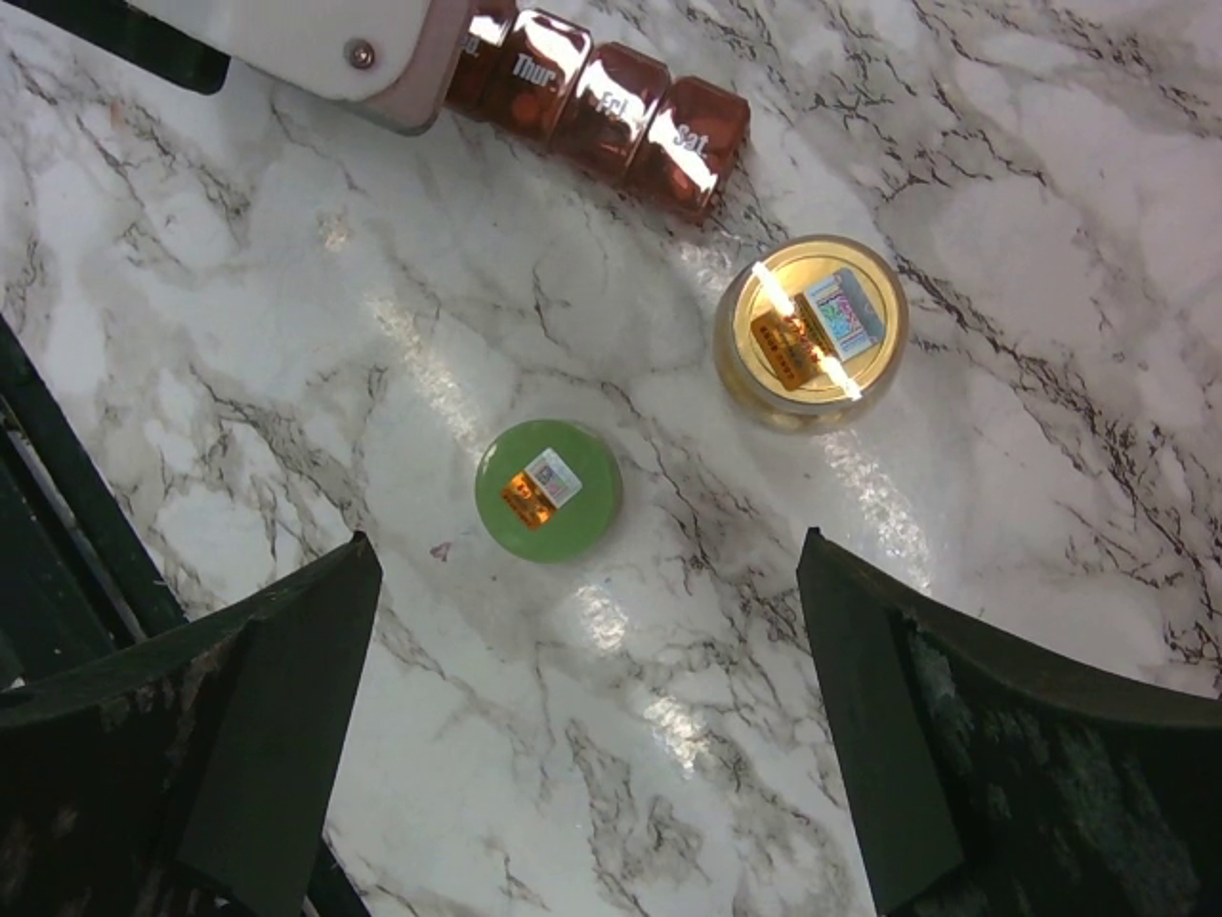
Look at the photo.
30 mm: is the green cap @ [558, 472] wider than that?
yes
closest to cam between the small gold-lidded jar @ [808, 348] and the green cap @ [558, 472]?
That's the small gold-lidded jar.
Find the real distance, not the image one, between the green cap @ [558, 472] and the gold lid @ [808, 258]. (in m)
0.120 m
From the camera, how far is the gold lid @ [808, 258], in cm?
Approximately 16.7 cm.
